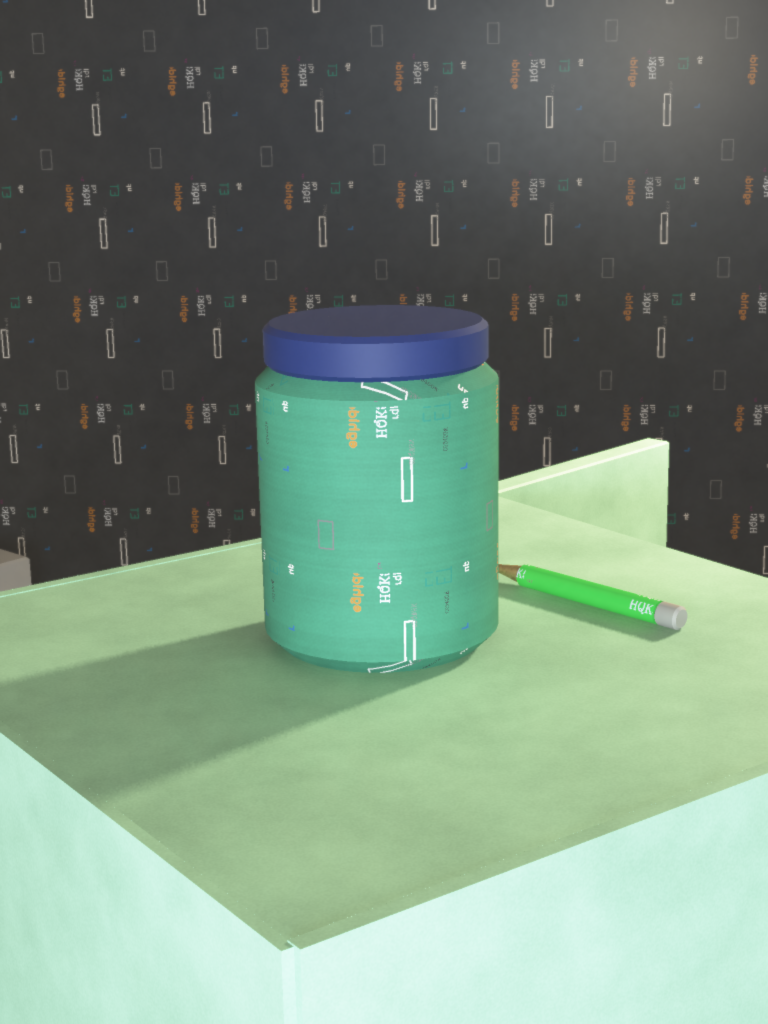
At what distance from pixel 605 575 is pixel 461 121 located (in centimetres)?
232.4

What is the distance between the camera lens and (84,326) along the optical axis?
303.6 cm

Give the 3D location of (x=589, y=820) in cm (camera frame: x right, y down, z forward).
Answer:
(5.6, 8.4, 44.1)

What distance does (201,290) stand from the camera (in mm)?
2994

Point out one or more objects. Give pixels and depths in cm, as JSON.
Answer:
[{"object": "pen", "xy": [597, 595], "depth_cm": 60.9}]

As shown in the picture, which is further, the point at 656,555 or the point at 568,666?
the point at 656,555

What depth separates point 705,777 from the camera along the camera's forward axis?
46.6 cm

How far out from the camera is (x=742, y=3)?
2.762 meters

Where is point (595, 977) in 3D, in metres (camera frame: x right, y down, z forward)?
(0.057, 0.126, 0.441)

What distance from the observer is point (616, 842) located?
43.5 cm

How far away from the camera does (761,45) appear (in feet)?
9.110

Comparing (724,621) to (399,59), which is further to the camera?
(399,59)

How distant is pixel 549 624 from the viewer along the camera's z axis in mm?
597

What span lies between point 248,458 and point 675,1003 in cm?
263.9

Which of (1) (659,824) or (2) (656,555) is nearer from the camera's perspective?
(1) (659,824)

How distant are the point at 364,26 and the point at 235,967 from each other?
8.606 feet

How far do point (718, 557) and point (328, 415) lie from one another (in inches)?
101.49

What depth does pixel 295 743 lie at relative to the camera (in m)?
0.495
